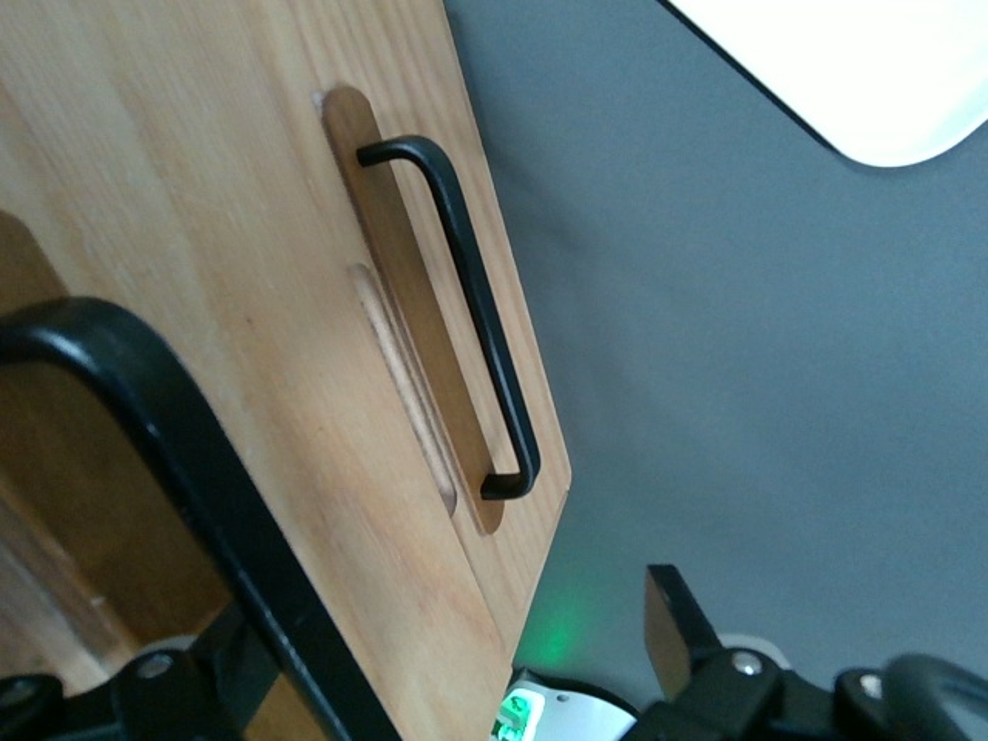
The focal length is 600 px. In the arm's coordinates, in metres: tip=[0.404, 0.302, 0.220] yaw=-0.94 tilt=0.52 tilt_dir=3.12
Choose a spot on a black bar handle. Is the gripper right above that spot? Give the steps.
Black bar handle: pixel (420, 150)
Where the gripper would land: (617, 261)
Offset right in the picture: about -0.053 m
Offset up in the picture: about 0.085 m
Picture right, in the arm's axes = (cos(yaw), sin(yaw)) = (cos(-0.94), sin(-0.94)) = (0.590, -0.808)
Picture up, in the arm's axes = (-sin(yaw), cos(yaw)) = (0.808, 0.590)
Move = offset right * picture right + offset up * picture up = -0.053 * (0.590, -0.808) + 0.085 * (0.808, 0.590) = (0.037, 0.093) m
New position = tip + move = (0.404, 0.302) + (0.037, 0.093) = (0.441, 0.395) m
Distance to move = sqrt(0.037^2 + 0.093^2) = 0.100 m
Lined up (within 0.02 m)? 0.100 >= 0.02, so no
